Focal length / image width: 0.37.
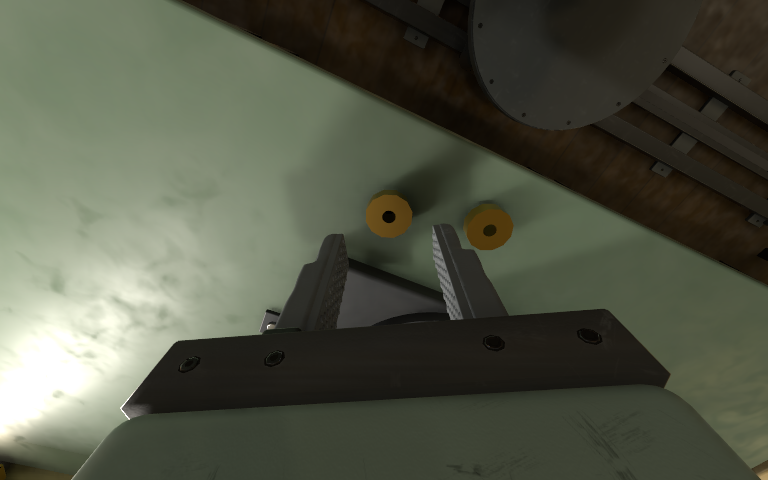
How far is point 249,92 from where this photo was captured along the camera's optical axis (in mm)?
173

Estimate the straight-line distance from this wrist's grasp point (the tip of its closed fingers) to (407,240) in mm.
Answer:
54

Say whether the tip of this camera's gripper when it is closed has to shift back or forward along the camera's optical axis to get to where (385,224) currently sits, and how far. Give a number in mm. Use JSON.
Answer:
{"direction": "forward", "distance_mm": 30}

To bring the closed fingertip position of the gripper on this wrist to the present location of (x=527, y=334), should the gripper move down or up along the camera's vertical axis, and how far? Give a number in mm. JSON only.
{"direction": "down", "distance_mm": 19}

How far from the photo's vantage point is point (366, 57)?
31.50 inches

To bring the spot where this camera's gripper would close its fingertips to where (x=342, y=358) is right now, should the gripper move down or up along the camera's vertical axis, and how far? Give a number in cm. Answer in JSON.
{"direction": "down", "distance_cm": 2.4}

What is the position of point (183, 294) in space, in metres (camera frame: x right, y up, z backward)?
(-0.158, -0.043, -0.239)

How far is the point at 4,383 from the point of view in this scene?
0.290 meters

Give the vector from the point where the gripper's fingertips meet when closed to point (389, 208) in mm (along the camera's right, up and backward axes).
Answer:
(1, 22, -25)

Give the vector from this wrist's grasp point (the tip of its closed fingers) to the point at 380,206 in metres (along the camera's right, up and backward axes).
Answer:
(-0.005, 0.024, -0.024)

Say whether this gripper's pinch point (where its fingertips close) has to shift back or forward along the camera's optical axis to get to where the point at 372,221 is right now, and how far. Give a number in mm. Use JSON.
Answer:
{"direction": "forward", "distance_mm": 29}

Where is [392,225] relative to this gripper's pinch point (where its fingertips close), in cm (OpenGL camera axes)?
(0.3, 1.2, -3.0)

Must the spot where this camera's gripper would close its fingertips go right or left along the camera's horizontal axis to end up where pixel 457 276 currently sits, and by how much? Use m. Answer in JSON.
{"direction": "right", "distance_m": 0.025}

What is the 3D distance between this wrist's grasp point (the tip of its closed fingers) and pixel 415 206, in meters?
0.051

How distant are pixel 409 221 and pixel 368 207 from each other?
2.8 centimetres

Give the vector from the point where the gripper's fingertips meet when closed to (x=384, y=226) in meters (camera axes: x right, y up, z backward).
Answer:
(-0.003, 0.011, -0.030)

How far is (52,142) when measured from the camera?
0.612 feet

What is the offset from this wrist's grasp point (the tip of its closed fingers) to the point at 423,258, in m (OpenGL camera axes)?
(0.026, -0.011, -0.059)

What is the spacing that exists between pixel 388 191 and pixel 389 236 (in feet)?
0.096

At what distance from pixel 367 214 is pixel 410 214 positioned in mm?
27
